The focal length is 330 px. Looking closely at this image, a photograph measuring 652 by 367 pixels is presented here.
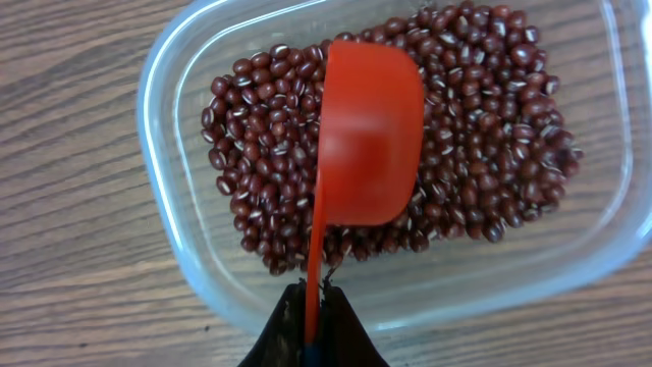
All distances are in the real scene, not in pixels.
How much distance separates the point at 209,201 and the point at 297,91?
3.30 inches

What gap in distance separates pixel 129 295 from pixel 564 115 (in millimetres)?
257

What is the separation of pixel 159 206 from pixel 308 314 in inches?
5.47

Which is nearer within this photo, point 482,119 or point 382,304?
point 482,119

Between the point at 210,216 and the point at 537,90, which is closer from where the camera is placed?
the point at 537,90

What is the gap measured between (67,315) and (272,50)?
0.194 m

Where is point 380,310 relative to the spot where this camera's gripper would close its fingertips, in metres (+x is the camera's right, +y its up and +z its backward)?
(0.032, -0.037, -0.090)

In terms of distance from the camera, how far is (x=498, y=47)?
126 millimetres

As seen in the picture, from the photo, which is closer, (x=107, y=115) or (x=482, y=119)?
(x=482, y=119)

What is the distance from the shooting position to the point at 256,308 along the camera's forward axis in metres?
0.187

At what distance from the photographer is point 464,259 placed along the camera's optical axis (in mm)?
180

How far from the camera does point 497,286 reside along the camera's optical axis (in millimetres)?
181

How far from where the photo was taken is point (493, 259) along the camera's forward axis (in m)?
0.179

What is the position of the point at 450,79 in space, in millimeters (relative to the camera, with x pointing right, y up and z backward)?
(51, 41, -132)

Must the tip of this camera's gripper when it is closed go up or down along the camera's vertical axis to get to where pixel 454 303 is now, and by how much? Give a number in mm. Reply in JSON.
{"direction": "down", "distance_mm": 33}

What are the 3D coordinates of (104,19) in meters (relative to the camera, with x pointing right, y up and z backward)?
(-0.114, 0.084, -0.170)

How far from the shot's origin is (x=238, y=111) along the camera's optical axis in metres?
0.140

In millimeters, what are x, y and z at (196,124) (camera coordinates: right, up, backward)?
(-67, 30, -175)

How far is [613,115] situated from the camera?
0.548 feet

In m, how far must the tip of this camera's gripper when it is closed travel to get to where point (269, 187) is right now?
0.058

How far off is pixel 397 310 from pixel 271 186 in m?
0.106

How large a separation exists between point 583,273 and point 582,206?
37 mm

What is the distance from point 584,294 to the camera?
7.07 inches

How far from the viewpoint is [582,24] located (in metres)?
0.162

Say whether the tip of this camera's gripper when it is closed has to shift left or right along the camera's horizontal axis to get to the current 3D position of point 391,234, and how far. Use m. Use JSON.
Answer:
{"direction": "right", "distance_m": 0.029}
